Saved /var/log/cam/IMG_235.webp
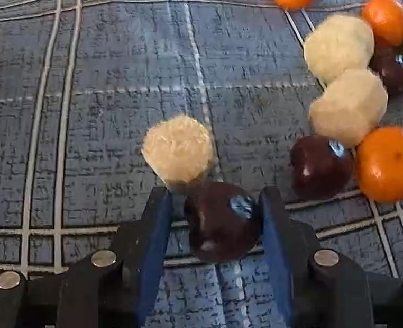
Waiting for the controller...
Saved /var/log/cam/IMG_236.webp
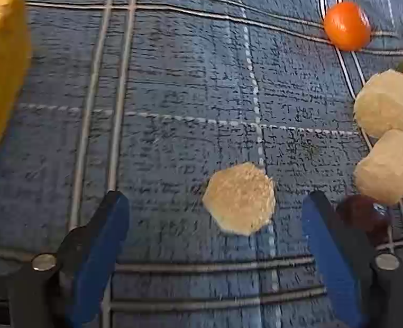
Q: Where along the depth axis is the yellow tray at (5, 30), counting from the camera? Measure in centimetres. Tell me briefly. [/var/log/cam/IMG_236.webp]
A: 10.9 cm from the camera.
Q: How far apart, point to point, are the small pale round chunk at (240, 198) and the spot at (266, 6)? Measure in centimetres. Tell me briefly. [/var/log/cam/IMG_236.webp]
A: I get 14.5 cm.
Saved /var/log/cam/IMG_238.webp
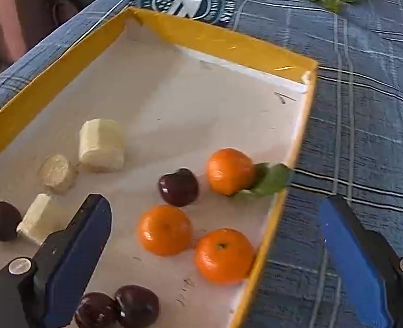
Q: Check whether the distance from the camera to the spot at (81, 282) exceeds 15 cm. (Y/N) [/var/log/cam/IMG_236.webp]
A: N.
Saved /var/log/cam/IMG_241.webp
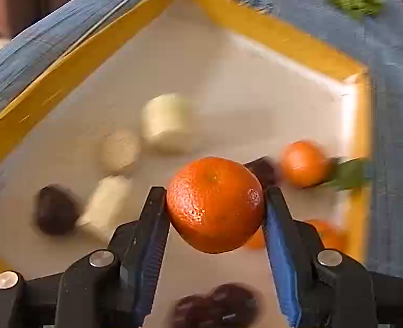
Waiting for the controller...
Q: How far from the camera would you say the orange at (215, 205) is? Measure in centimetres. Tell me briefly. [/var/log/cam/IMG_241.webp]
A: It's about 10.4 cm away.
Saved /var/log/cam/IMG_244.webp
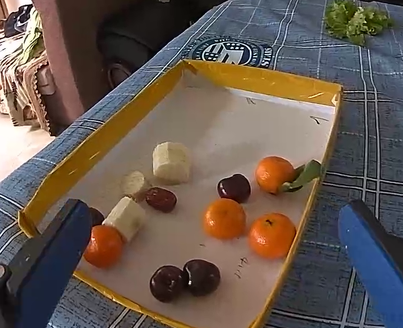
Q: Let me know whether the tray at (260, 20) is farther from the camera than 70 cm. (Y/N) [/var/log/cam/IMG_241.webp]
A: N.
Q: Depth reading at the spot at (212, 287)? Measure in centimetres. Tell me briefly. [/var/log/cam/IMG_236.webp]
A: Around 12.6 cm.
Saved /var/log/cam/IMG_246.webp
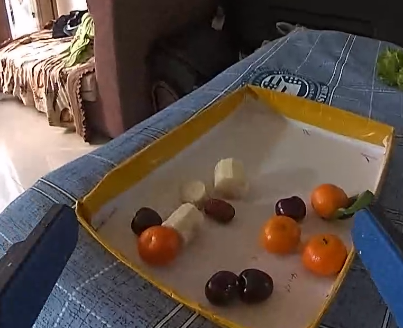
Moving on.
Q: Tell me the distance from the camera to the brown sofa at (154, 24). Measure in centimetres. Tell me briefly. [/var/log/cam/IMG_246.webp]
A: It's roughly 144.1 cm from the lens.
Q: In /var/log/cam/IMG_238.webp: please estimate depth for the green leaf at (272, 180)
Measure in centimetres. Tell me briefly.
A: Estimated at 21.8 cm.
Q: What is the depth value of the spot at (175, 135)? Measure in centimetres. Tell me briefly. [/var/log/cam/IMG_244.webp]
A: It's 38.7 cm away.
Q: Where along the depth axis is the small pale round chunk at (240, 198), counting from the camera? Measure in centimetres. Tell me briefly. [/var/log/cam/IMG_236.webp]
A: Around 12.8 cm.
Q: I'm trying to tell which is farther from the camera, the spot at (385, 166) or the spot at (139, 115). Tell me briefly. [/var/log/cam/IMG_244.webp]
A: The spot at (139, 115) sits farther back.
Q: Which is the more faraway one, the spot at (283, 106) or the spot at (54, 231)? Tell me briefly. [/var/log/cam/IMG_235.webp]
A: It would be the spot at (283, 106).
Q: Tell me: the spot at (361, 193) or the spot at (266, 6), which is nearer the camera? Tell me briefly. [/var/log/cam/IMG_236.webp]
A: The spot at (361, 193) is closest.
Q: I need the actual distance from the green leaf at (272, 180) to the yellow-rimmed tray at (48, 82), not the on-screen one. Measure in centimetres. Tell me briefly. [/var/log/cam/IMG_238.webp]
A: Around 21.9 cm, point to point.
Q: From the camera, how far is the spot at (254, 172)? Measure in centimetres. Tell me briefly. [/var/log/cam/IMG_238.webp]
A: That's 23.9 cm.
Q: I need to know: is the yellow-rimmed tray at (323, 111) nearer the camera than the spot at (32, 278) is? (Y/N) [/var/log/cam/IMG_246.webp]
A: N.
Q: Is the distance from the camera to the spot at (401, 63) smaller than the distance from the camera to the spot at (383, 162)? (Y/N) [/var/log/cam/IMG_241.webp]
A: N.
